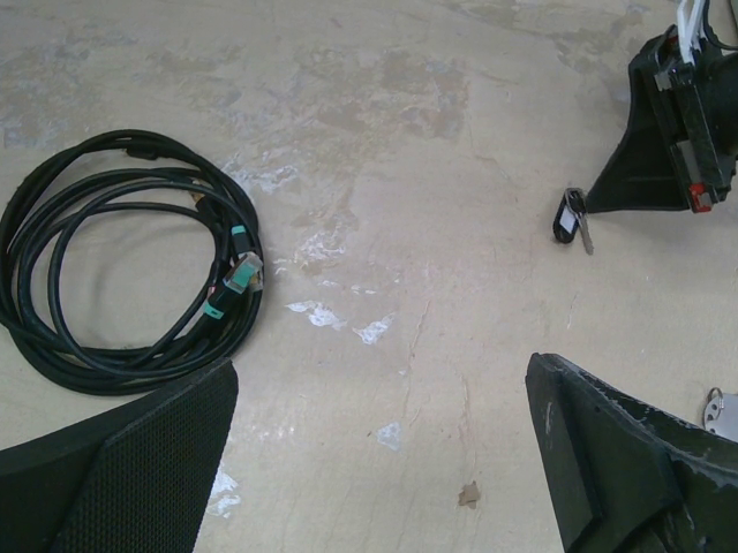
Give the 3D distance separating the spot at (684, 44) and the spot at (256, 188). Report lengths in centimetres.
Around 28.8 cm.
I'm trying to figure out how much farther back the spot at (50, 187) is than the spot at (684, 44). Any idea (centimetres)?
Around 12.4 cm.
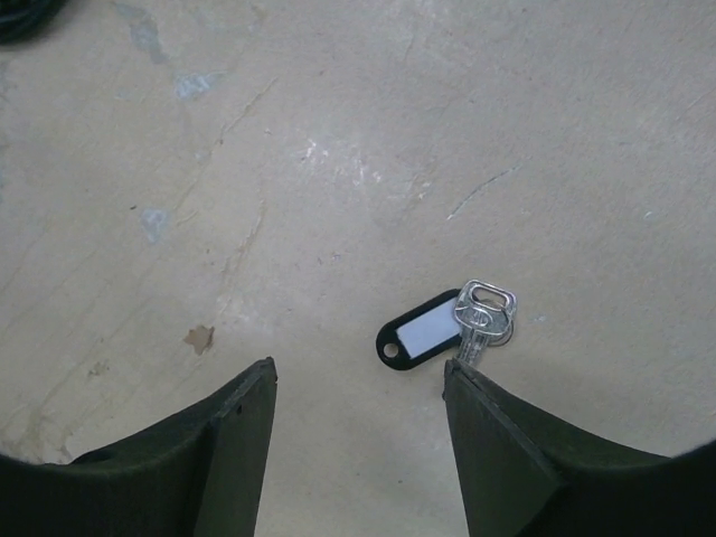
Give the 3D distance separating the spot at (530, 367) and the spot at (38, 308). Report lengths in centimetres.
Around 26.0 cm.
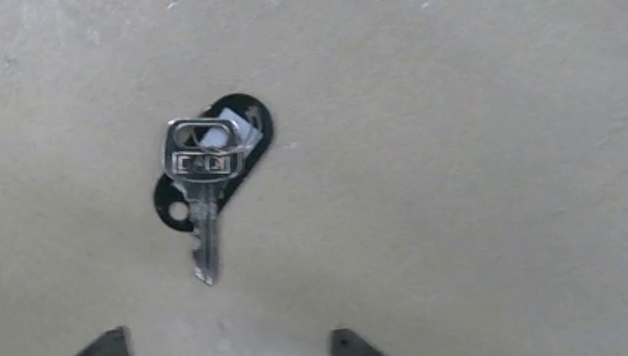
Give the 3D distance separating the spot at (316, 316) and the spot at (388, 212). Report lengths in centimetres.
Around 4.1 cm.
